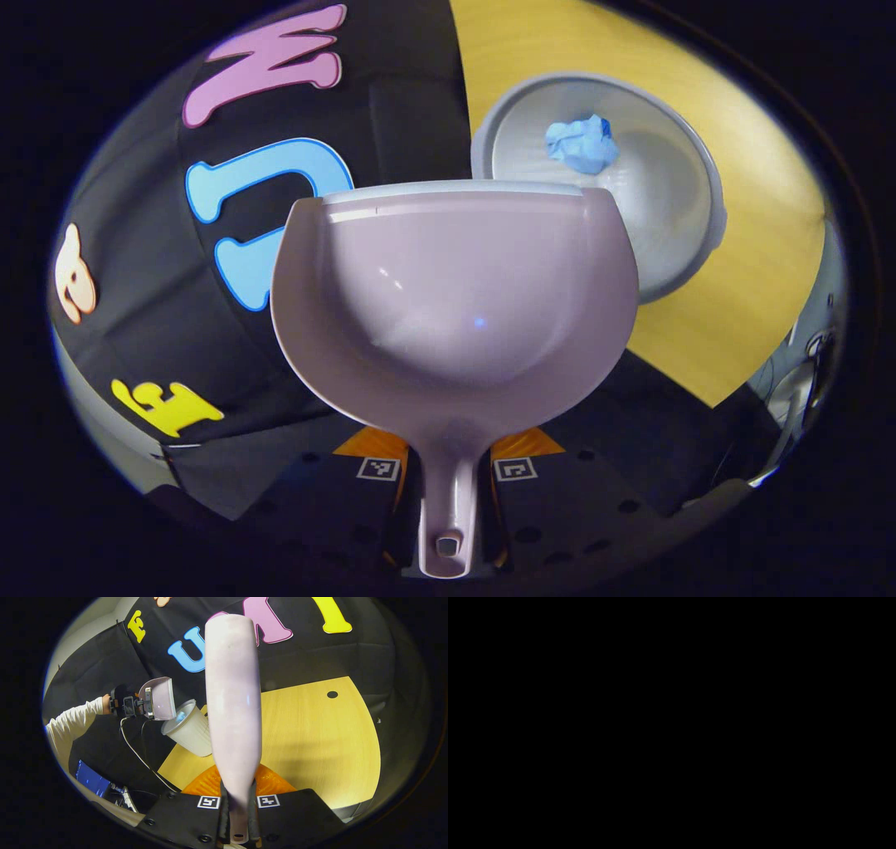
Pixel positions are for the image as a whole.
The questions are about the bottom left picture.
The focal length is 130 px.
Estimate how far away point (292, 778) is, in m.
0.296
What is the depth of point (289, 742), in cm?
40.6
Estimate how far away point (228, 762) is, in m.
0.084
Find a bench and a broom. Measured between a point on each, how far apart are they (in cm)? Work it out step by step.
Bench: pixel (318, 741), depth ≈ 34.2 cm
Broom: pixel (233, 704), depth ≈ 7.9 cm
Difference in the image plane ≈ 29.9 cm
Depth difference = 34.2 − 7.9 = 26.3 cm
Straight-line distance = √(difference in the image plane² + depth difference²) = √(29.9² + 26.3²) = 39.8 cm
